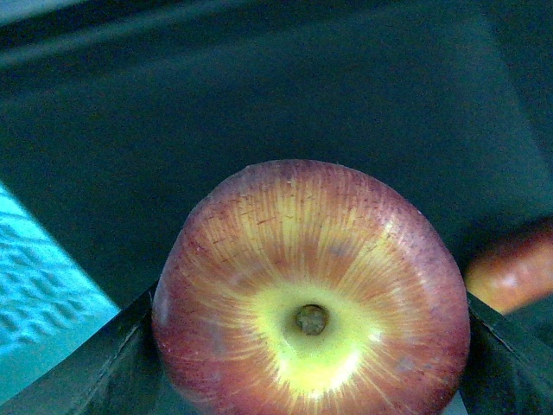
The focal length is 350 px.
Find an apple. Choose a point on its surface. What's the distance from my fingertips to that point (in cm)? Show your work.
Where the fingertips would meet: at (303, 288), depth ≈ 10.0 cm
Apple: at (309, 297), depth ≈ 6.8 cm
Forward = object depth - fingertip depth = 6.8 - 10.0 = -3.2 cm
Right of the fingertips ≈ -0.1 cm
Down from the fingertips ≈ -0.5 cm
Total distance = √(forward² + right² + down²) = √((-3.2)² + (-0.1)² + (-0.5)²) = 3.2 cm
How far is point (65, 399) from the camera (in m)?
0.057
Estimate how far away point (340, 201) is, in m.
0.065
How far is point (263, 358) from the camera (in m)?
0.068
